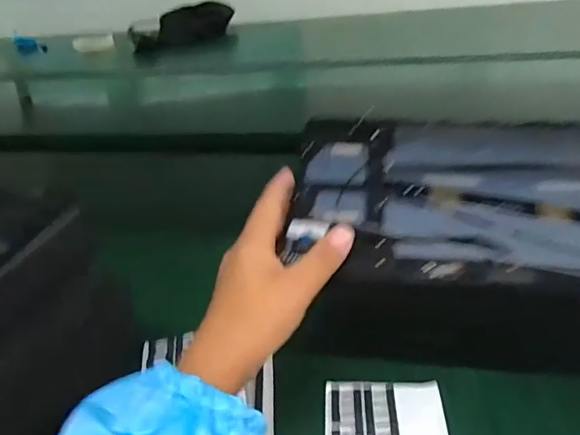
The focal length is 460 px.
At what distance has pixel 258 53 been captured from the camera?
1318 mm

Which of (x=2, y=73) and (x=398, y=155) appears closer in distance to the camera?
(x=398, y=155)

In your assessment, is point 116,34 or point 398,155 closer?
point 398,155

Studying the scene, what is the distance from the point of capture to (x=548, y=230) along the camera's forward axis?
0.882 ft

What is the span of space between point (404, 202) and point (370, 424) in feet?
0.455

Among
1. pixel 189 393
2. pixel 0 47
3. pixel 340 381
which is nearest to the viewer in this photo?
pixel 189 393

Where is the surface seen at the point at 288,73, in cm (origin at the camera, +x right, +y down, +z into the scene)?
(-0.4, -45.4, 144.4)

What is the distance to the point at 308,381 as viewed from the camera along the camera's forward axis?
0.313 metres

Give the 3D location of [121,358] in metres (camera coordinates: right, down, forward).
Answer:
(-0.121, 0.102, 0.333)

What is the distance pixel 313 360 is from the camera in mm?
323

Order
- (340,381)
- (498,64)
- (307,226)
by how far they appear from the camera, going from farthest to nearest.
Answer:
(498,64), (340,381), (307,226)

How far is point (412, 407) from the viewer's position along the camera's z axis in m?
0.292

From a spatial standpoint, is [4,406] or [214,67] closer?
[4,406]

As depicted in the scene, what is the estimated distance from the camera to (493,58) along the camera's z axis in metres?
0.853

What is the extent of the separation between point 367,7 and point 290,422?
167.7cm

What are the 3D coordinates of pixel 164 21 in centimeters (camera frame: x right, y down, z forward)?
(-30.4, -47.3, 110.2)

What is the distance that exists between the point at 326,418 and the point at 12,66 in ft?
5.161

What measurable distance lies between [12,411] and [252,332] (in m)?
0.125

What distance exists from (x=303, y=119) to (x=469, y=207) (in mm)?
1355

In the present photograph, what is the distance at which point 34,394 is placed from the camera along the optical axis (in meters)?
0.240

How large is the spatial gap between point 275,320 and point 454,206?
0.133 m

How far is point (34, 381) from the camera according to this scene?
0.785 feet

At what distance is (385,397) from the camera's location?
29.9cm
